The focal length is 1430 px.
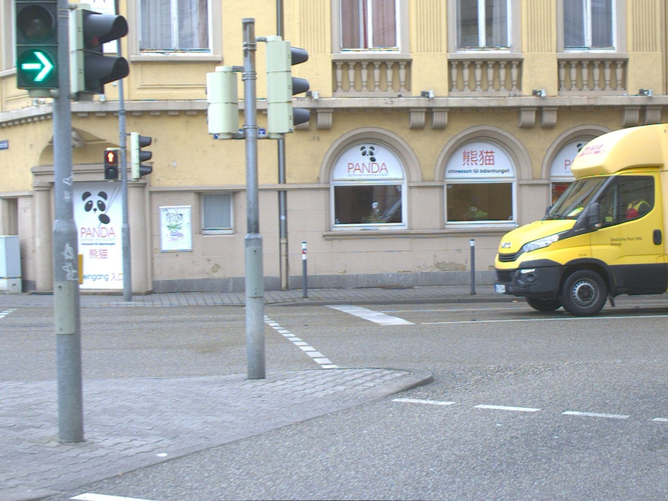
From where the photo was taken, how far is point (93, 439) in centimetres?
932

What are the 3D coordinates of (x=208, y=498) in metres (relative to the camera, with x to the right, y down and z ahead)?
(-0.68, 1.34, 7.77)

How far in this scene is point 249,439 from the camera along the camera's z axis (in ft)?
31.8

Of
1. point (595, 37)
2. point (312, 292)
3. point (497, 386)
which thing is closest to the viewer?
point (497, 386)

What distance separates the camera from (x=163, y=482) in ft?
27.2

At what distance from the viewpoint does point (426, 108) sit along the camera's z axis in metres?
28.5

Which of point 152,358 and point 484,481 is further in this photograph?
point 152,358

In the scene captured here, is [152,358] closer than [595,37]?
Yes

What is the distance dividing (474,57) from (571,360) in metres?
14.6

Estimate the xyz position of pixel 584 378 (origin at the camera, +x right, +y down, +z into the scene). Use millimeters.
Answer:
(2299, 1169, 13149)

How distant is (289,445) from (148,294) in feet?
60.8

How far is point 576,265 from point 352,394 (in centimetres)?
967

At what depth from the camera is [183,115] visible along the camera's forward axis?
28224mm

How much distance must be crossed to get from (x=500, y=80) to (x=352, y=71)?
303cm

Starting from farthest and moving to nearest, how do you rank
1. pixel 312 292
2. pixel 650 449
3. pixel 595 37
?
pixel 595 37
pixel 312 292
pixel 650 449

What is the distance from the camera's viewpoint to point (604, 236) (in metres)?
20.9

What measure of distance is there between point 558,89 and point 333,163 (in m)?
4.79

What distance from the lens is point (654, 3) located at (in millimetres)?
29109

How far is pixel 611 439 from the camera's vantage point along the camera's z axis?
9.81 meters

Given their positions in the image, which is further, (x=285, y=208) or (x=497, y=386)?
(x=285, y=208)

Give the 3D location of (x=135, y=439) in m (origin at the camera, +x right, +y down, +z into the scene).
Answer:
(-1.33, 1.25, 9.54)

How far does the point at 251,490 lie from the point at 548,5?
2229cm

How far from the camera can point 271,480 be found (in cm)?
828
